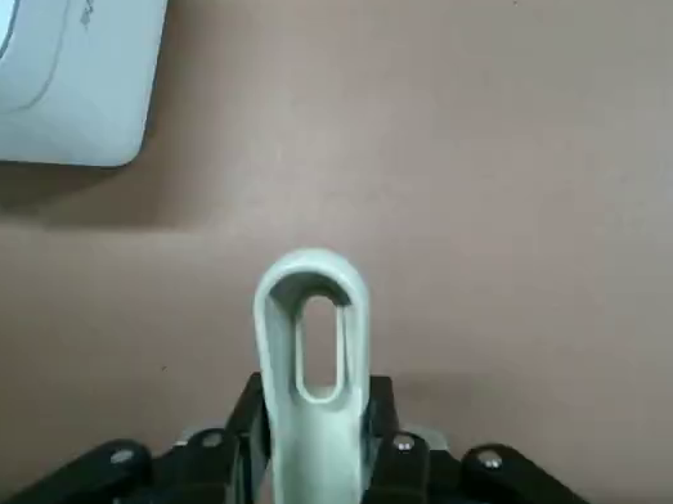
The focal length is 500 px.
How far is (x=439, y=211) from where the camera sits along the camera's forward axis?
278 mm

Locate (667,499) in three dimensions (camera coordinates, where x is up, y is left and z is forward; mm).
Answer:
(-123, -164, 245)

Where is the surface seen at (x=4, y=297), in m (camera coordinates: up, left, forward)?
(-0.027, 0.196, 0.298)

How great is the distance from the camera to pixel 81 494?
0.308 feet

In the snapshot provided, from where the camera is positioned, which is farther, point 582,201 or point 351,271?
point 582,201

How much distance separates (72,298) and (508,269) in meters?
0.249

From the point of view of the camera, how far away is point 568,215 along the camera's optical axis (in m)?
0.270

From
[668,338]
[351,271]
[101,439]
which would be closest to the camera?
[351,271]

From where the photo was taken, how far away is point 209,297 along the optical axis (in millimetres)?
285

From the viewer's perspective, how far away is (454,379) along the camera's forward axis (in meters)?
0.264

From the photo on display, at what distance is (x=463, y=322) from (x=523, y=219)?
0.216 ft

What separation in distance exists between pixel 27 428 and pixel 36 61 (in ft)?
0.663

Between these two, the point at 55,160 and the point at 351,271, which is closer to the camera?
the point at 351,271

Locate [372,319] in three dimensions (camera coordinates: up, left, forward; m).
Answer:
(-0.037, -0.020, 0.274)

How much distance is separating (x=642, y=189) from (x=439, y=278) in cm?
12.2

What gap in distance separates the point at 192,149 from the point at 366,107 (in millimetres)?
107

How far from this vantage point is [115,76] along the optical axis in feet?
0.849

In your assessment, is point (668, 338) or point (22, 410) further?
point (22, 410)

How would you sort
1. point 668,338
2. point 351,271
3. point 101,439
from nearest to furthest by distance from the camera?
point 351,271 < point 668,338 < point 101,439

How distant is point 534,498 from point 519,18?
28.1 cm

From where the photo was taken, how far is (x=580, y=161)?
27.3cm

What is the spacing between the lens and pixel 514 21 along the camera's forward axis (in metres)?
0.290

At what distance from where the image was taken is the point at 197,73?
306mm
